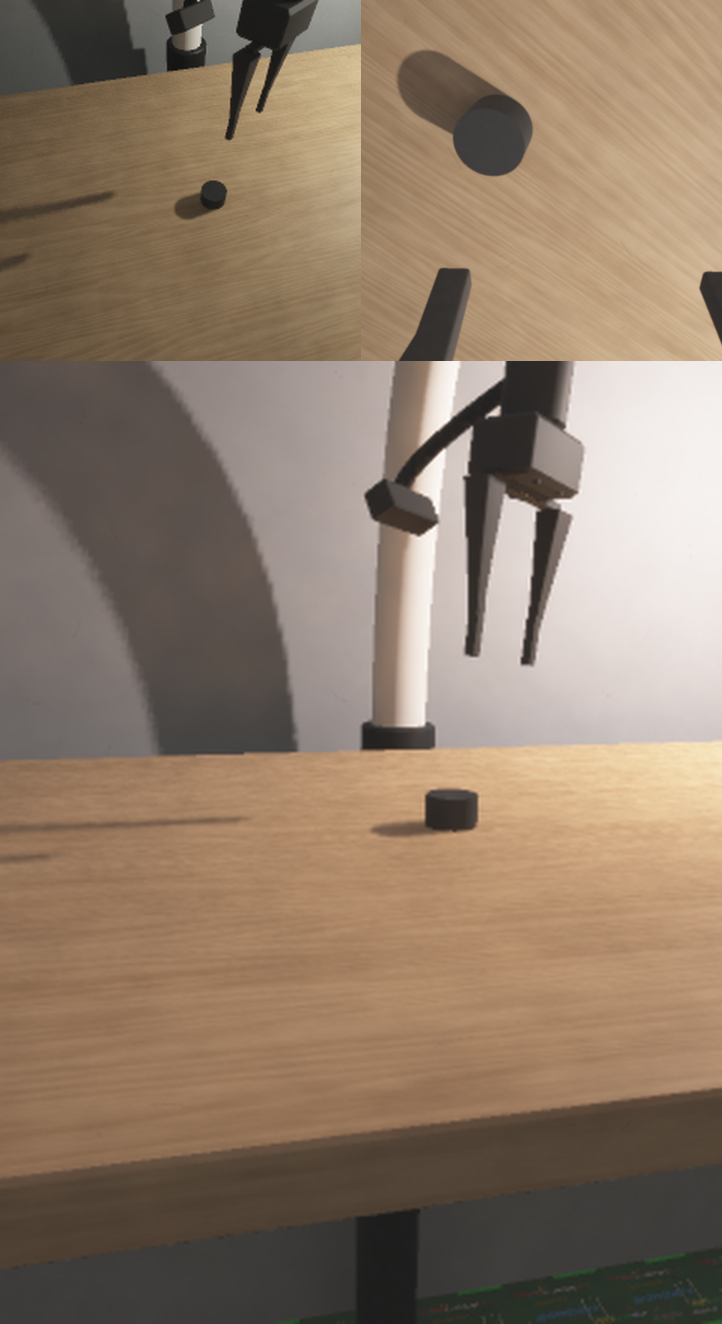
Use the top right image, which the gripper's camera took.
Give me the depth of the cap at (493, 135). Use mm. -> It's about 214mm away.
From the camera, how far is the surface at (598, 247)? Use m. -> Close to 0.267m.
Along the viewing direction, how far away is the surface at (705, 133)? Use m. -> I'd estimate 0.219m.
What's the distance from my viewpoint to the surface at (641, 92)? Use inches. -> Looks like 8.4in.
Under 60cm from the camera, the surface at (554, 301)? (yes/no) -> Yes.
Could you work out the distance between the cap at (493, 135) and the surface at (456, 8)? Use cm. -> About 6.5cm, straight-line.
